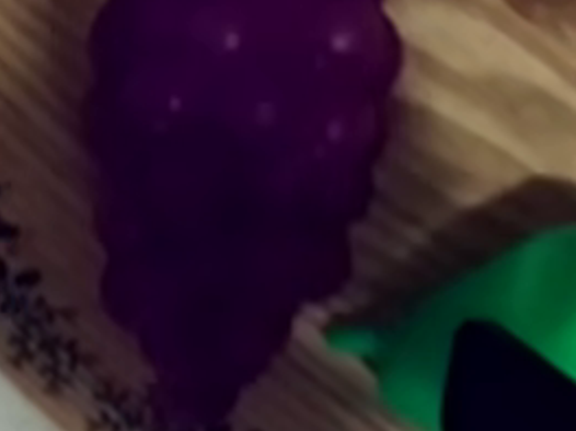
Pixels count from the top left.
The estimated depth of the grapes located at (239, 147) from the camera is 15.6 cm.
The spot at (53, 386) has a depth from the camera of 20.6 cm.
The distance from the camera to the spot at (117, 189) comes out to 16.6 cm.
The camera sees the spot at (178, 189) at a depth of 16.0 cm.
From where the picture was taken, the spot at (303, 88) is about 15.4 cm away.
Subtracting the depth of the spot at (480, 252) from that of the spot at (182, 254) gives -4.0 cm.
